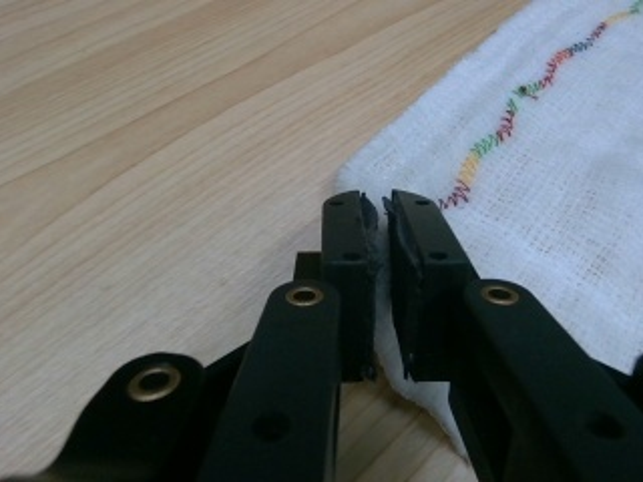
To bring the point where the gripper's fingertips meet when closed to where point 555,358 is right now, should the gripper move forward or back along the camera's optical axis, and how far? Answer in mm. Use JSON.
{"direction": "back", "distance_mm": 54}

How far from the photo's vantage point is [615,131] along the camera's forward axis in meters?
0.125

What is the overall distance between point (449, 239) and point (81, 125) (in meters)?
0.112

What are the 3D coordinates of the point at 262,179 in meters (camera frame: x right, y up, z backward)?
(-0.017, 0.017, -0.124)

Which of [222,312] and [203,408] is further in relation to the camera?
[222,312]

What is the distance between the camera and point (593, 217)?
10.3 centimetres

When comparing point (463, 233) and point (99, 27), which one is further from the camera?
point (99, 27)

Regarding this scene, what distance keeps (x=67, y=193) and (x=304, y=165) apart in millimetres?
64

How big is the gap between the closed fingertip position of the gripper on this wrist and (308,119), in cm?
5.1

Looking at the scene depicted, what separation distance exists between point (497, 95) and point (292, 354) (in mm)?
108

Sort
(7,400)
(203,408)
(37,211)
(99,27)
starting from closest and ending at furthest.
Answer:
1. (203,408)
2. (7,400)
3. (37,211)
4. (99,27)

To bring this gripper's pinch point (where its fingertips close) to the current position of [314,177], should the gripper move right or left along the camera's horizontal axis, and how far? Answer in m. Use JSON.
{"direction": "left", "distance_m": 0.018}

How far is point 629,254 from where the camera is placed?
9.9cm

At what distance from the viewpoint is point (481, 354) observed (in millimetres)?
64

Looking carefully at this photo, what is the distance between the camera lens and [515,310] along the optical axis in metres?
0.067

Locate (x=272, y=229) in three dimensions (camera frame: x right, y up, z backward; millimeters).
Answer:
(-13, 3, -117)

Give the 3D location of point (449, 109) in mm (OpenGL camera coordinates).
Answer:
(37, 38, -124)

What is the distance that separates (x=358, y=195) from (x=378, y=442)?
0.179ft

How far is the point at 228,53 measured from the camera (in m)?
0.148

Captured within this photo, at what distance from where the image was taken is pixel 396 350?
0.297 ft

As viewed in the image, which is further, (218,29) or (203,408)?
(218,29)

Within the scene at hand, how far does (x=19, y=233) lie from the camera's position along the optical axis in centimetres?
11.4

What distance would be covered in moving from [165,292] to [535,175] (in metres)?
0.099

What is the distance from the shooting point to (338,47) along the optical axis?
5.95 inches

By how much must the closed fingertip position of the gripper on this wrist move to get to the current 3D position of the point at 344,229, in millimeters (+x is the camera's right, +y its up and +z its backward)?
(-11, 4, 23)

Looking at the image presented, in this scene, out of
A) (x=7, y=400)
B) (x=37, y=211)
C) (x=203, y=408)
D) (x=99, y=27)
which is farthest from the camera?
(x=99, y=27)

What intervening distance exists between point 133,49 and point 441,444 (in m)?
0.149
